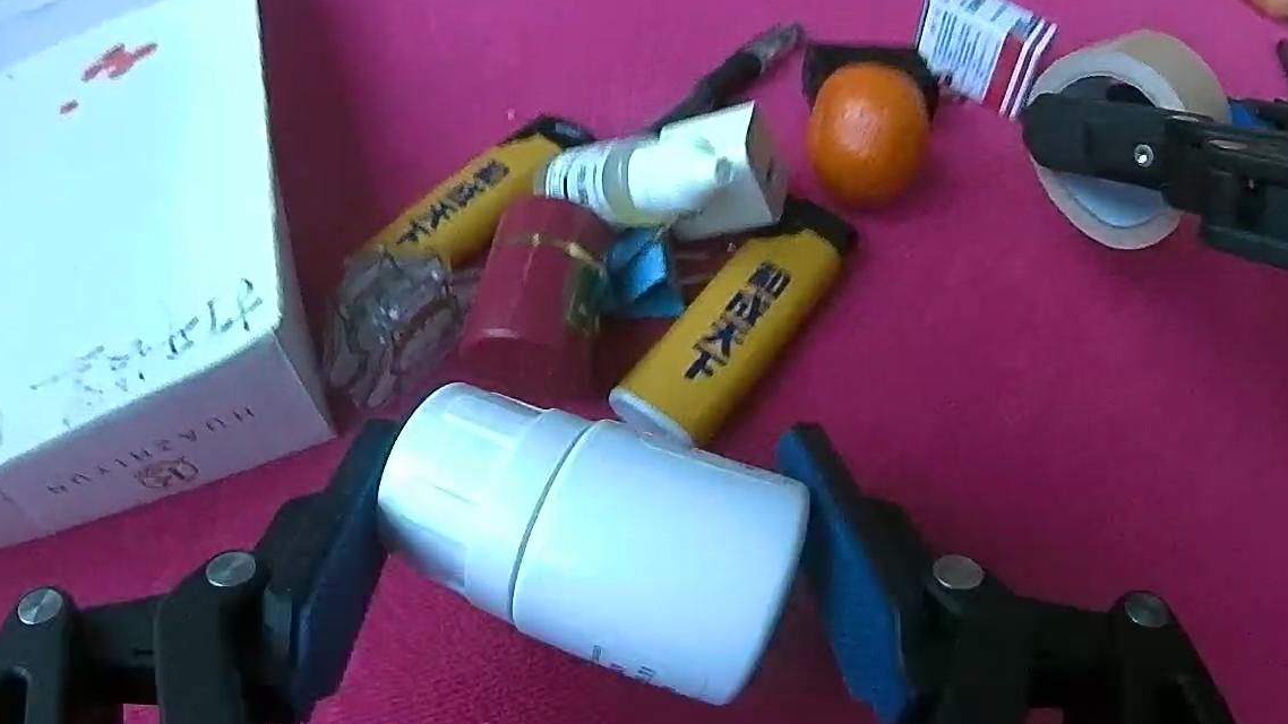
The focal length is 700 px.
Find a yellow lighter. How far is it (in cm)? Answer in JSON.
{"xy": [689, 382], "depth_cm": 14.8}
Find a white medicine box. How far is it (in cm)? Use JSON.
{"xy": [29, 310], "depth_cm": 16.9}
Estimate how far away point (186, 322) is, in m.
0.168
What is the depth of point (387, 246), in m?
0.174
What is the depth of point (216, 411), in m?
0.125
